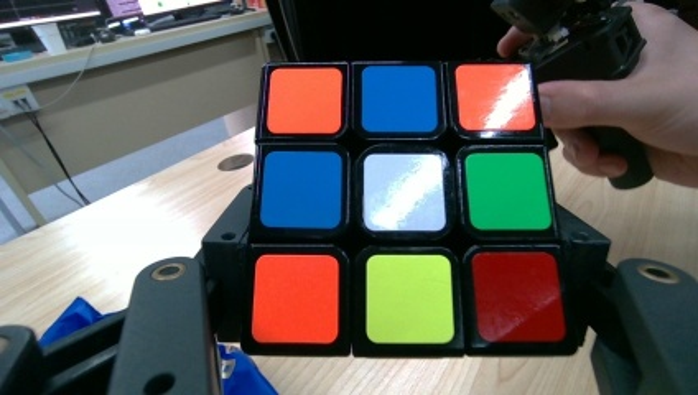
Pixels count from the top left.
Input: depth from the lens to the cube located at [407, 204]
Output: 7 centimetres
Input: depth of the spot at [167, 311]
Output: 6 centimetres
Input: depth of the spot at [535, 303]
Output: 7 centimetres
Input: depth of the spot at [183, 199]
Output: 41 centimetres
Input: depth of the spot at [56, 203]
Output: 134 centimetres
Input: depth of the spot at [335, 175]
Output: 8 centimetres
